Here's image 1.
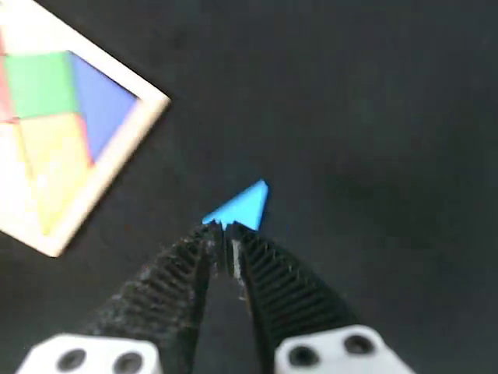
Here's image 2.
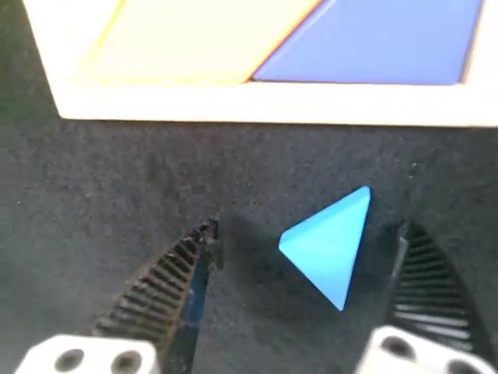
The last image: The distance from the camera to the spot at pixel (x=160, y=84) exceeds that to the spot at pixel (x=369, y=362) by 3.0 centimeters.
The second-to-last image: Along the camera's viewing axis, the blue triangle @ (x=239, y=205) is 23.3 centimeters out.
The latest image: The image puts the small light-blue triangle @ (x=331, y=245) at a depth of 11.9 centimeters.
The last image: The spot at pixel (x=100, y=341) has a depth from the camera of 7.7 centimeters.
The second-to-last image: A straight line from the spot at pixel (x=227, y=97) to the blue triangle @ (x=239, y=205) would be 7.1 centimeters long.
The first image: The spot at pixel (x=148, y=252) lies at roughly 23.0 centimeters from the camera.
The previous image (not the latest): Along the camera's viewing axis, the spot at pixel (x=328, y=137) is 23.5 centimeters out.
